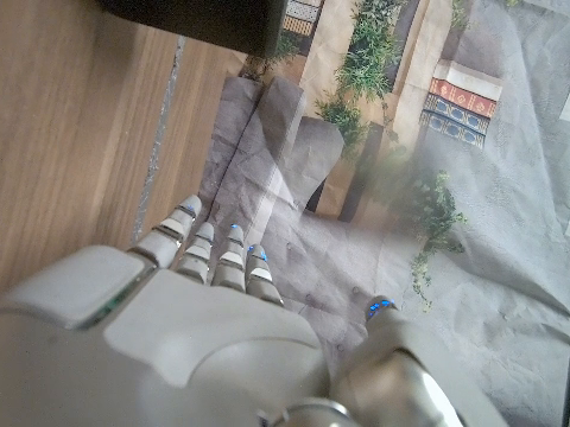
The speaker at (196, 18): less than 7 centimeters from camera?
No.
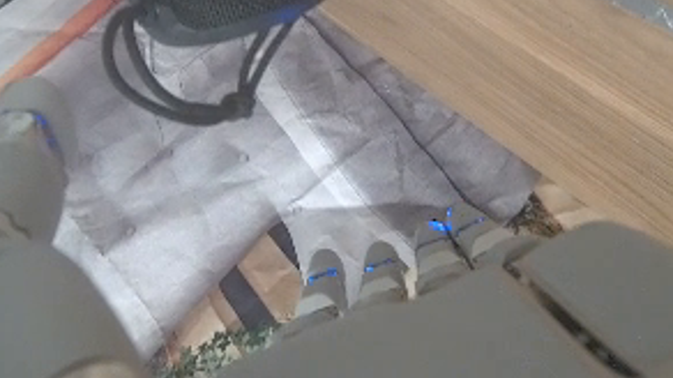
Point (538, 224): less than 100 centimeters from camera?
Yes.
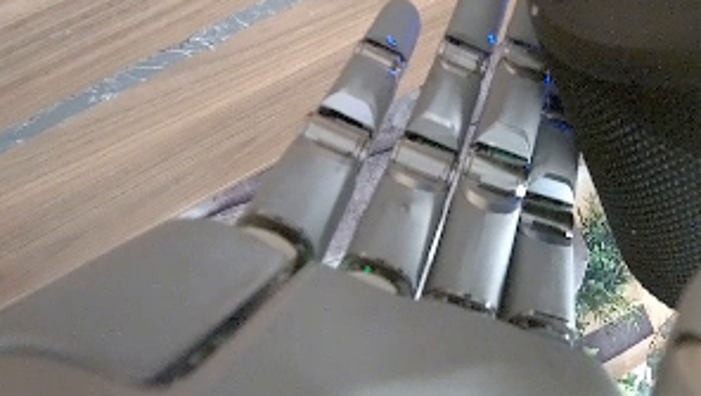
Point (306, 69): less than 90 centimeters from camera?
Yes.
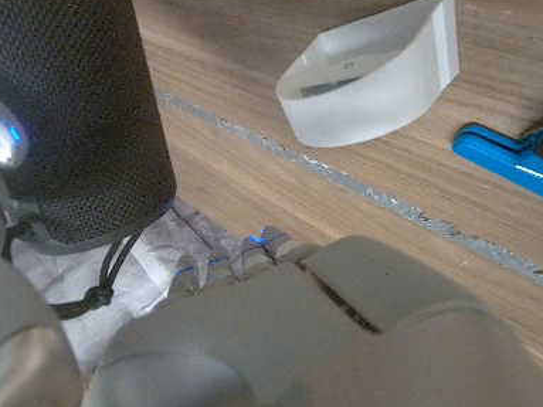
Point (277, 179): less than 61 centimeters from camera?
Yes.
